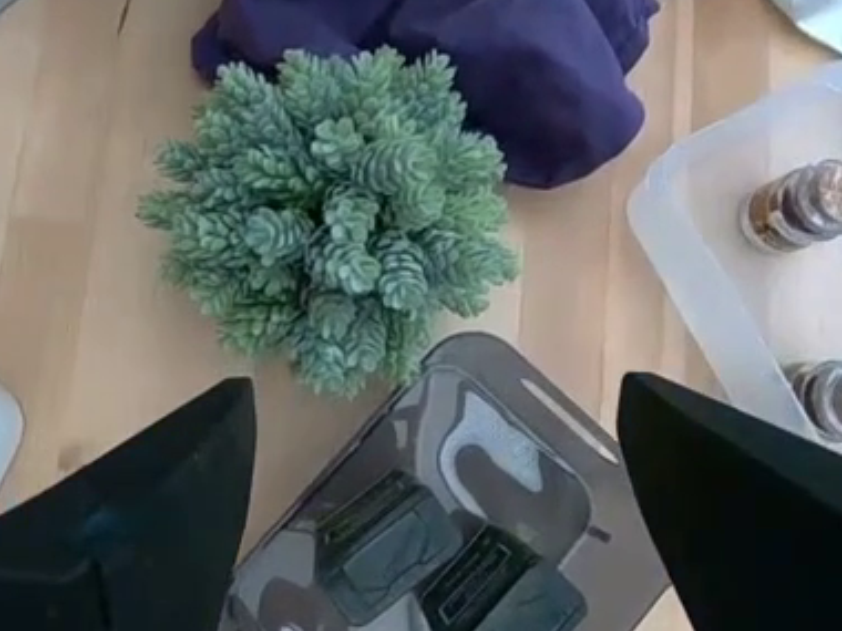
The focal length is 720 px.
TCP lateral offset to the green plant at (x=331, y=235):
Left 0.023m.
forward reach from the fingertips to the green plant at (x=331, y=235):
0.156m.
